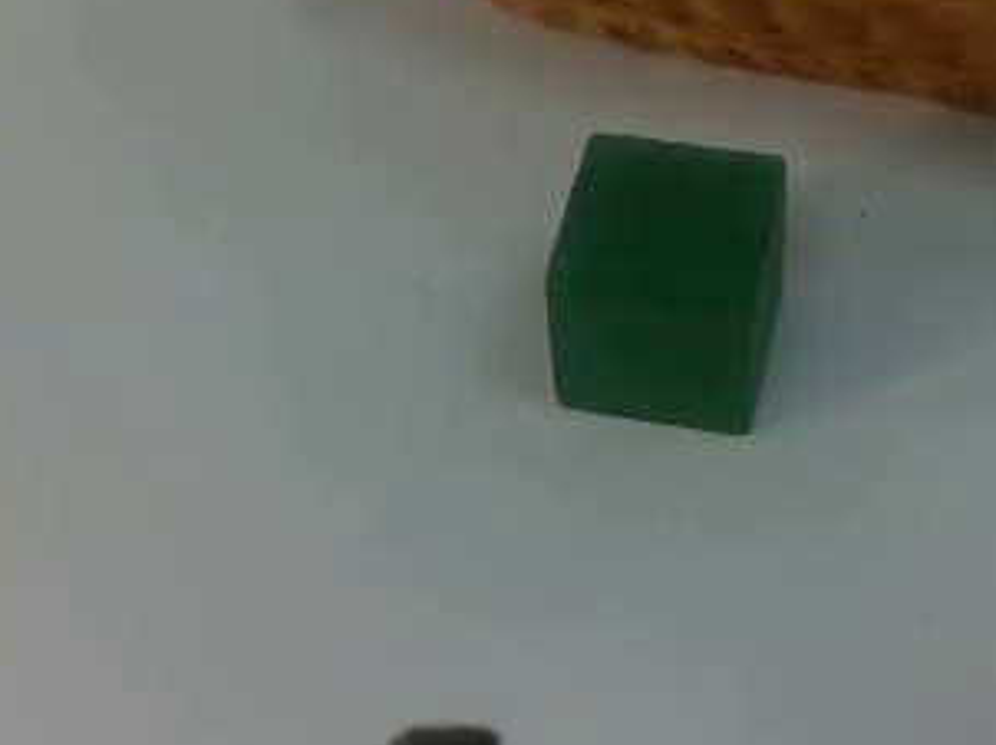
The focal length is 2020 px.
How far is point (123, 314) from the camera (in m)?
0.525
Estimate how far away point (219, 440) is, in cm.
49.6
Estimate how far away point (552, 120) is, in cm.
56.1
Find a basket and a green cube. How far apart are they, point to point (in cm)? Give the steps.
Basket: pixel (908, 24), depth ~ 51.8 cm
Green cube: pixel (664, 278), depth ~ 45.6 cm
Difference across the image ~ 9.3 cm
Depth difference = 51.8 - 45.6 = 6.2 cm
Total distance = sqrt(difference across the image**2 + depth difference**2) = sqrt(9.3**2 + 6.2**2) = 11.2 cm
